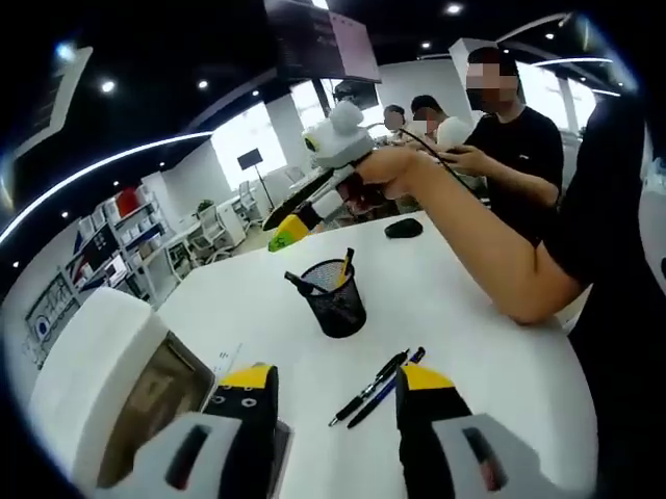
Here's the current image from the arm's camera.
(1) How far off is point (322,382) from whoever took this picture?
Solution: 279 mm
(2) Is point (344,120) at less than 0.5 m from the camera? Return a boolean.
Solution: true
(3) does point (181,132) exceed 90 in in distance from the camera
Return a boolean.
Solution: true
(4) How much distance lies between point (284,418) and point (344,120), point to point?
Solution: 386 mm
